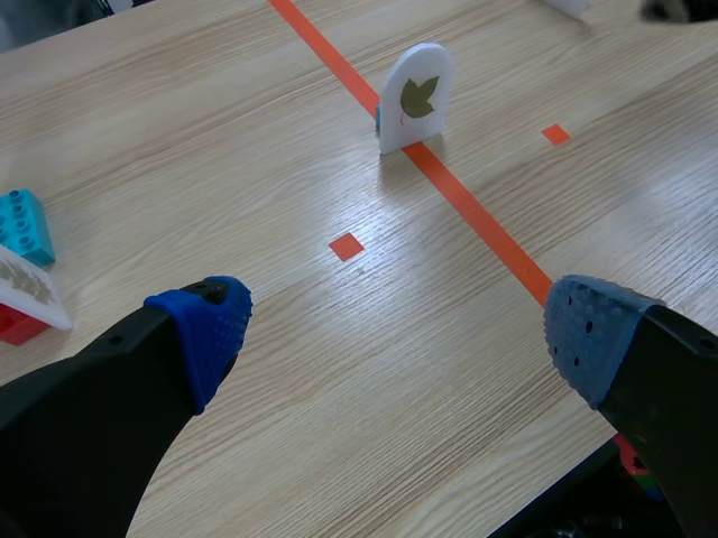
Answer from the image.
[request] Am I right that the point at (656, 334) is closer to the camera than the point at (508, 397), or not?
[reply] yes
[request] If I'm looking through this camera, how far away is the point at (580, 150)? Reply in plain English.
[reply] Depth: 0.377 m.
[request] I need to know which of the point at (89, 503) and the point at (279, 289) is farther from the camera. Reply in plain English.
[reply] That would be the point at (279, 289).
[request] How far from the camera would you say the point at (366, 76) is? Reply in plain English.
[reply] Roughly 0.419 m from the viewpoint.
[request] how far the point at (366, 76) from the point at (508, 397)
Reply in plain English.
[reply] Looks like 0.315 m.
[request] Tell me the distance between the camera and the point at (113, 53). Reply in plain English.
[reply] About 0.441 m from the camera.
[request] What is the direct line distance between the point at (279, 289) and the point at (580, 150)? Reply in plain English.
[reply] 0.280 m or so.
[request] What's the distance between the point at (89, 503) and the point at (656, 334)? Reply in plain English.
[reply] Somewhere around 0.104 m.
